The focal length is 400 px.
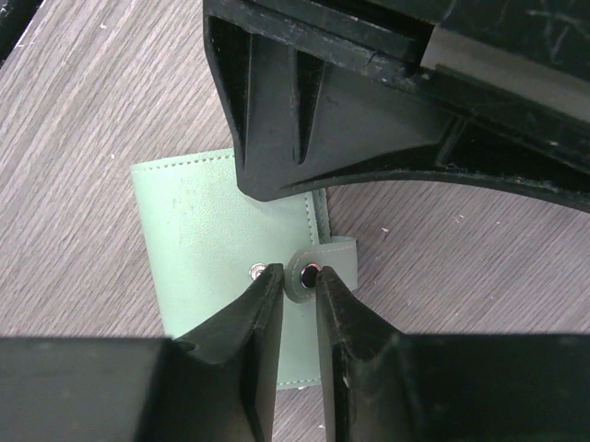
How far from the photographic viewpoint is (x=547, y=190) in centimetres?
7.8

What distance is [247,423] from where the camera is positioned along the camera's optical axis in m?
0.065

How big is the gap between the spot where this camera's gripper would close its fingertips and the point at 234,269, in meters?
0.028

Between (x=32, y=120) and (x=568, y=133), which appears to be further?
(x=32, y=120)

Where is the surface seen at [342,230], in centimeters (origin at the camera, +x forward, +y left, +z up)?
(17.9, -2.1, -0.4)

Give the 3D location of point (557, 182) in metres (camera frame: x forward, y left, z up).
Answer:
(0.077, -0.052, 0.008)

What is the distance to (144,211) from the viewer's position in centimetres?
16.4

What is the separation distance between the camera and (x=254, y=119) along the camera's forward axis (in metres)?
0.122

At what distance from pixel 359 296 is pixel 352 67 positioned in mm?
126

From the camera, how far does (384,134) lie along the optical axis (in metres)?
0.103

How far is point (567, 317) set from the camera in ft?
0.601

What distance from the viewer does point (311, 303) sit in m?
0.162

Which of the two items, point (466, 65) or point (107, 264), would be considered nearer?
point (466, 65)

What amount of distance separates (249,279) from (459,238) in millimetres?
96

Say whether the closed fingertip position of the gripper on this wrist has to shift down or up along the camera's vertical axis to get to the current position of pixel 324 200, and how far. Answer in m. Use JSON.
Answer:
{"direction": "up", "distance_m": 0.029}

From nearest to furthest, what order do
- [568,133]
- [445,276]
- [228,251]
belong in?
[568,133] → [228,251] → [445,276]

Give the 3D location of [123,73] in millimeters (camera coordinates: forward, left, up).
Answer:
(170, 72, 62)

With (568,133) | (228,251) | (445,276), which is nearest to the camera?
(568,133)

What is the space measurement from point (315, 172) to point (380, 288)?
8.2 centimetres

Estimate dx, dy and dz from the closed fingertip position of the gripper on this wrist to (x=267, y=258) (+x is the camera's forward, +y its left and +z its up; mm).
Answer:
(11, 12, 5)

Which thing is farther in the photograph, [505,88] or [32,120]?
[32,120]

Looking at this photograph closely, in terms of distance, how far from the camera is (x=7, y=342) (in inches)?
1.36

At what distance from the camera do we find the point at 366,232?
17.9 cm

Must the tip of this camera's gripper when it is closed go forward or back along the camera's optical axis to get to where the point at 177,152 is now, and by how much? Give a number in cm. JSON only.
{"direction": "forward", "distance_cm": 2.6}

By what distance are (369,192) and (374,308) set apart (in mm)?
54

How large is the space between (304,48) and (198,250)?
0.102 meters
